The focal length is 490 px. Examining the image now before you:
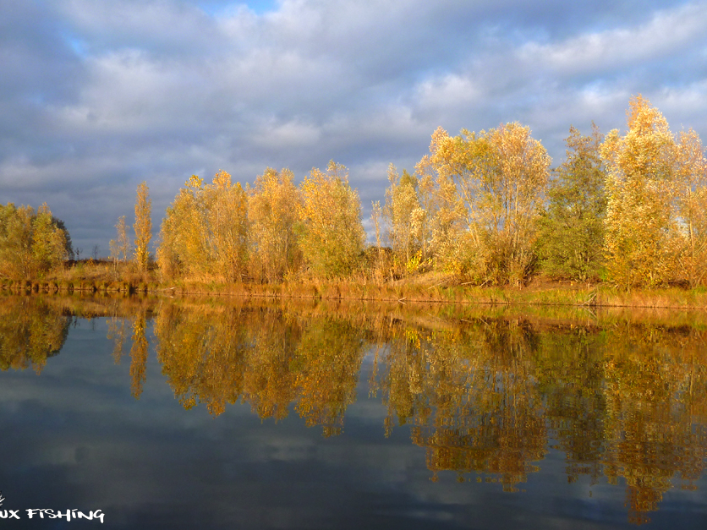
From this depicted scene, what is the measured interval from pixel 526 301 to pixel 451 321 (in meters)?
13.1

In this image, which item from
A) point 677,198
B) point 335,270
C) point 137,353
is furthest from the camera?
point 335,270

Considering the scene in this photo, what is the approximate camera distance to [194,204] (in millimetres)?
50000

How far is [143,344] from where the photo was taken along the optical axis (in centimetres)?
1363

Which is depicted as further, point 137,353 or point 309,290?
point 309,290

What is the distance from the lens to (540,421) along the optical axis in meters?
6.45

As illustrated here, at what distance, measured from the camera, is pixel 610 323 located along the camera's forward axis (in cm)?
2048

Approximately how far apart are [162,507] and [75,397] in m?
4.69

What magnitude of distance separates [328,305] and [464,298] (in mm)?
9602

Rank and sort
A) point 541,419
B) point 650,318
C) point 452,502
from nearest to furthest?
point 452,502, point 541,419, point 650,318

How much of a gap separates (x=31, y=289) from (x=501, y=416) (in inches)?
2222

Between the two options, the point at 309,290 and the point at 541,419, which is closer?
the point at 541,419

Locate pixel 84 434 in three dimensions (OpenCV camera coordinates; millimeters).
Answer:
(-3281, 2079, 6099)

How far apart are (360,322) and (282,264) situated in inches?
952

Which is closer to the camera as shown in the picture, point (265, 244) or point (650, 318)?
point (650, 318)

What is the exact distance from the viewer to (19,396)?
312 inches

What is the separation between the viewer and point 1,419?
21.8ft

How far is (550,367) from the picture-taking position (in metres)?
10.3

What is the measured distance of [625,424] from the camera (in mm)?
6324

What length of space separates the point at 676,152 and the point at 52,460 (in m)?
34.2

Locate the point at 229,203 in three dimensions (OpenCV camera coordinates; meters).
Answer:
(-11.18, -5.57, 44.77)

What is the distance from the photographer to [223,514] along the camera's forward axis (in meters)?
4.06

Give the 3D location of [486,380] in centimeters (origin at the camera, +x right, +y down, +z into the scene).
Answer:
(245, 213, 899)
